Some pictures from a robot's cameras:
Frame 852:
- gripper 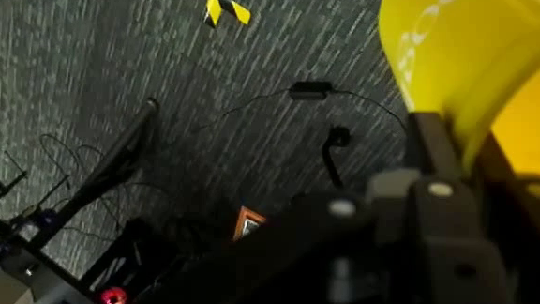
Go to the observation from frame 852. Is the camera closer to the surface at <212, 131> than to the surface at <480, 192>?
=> No
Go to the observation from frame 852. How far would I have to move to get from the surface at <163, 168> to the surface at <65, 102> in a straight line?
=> 0.5 m
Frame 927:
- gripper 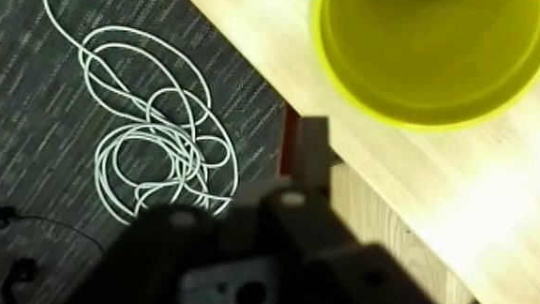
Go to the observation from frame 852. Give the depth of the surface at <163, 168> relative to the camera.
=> 3.0 m
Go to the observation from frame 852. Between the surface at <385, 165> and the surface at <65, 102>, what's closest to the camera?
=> The surface at <385, 165>
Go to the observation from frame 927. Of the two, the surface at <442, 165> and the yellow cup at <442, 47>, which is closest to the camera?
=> The yellow cup at <442, 47>
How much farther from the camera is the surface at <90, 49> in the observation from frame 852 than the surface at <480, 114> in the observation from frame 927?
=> 2.5 m
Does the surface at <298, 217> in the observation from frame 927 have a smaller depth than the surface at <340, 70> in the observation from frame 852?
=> Yes
